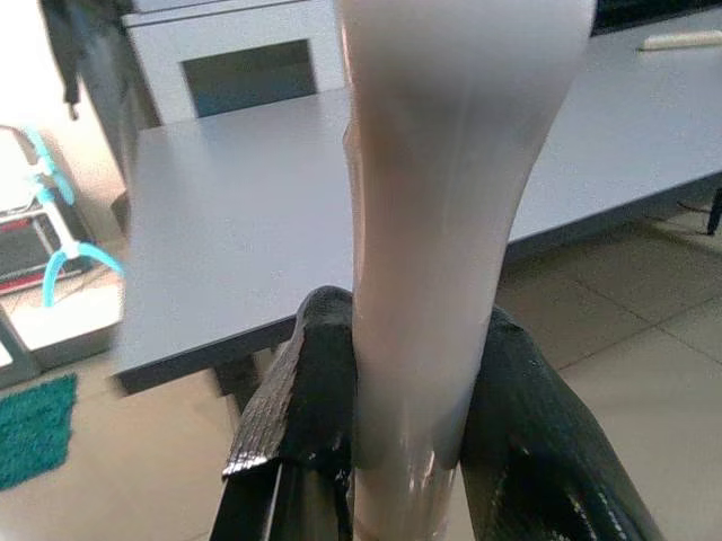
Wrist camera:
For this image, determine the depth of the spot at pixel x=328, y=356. around 6.3 cm
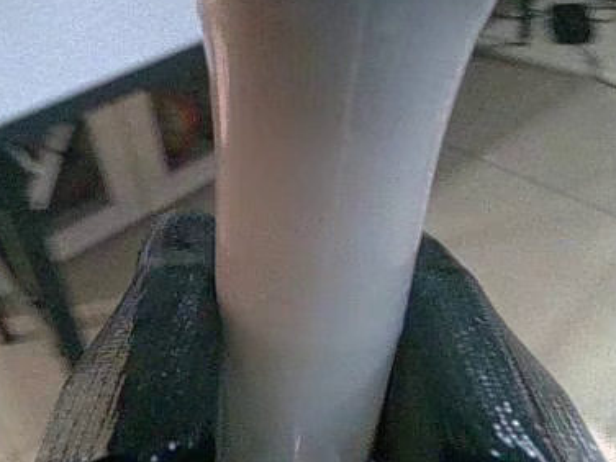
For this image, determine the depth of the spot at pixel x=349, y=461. around 8.1 cm
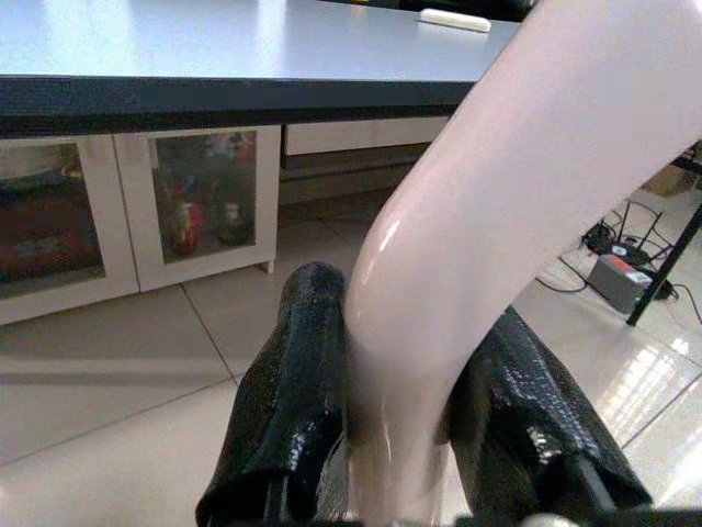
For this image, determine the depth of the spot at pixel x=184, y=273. around 100.8 cm
